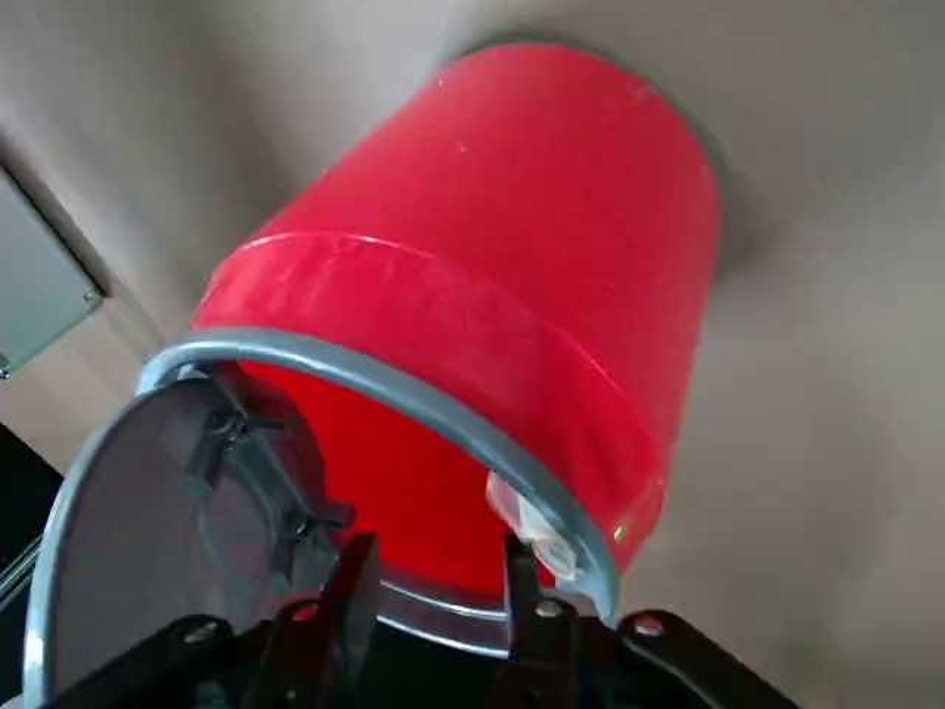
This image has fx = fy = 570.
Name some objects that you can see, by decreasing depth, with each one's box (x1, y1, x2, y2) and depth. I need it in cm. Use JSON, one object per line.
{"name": "gray metal box", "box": [0, 170, 100, 378], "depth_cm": 53.7}
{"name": "red trash can", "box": [176, 43, 719, 616], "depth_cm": 14.4}

